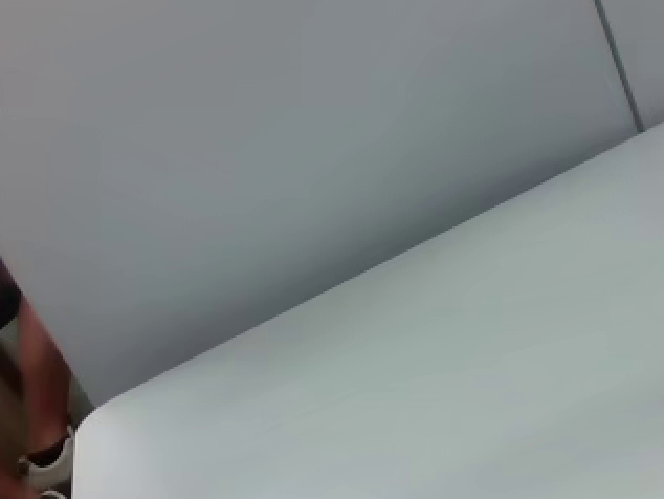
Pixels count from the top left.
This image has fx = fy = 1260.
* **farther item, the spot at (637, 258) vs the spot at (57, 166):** The spot at (57, 166).
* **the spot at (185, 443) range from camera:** 0.679 m.
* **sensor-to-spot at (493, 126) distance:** 0.791 m.
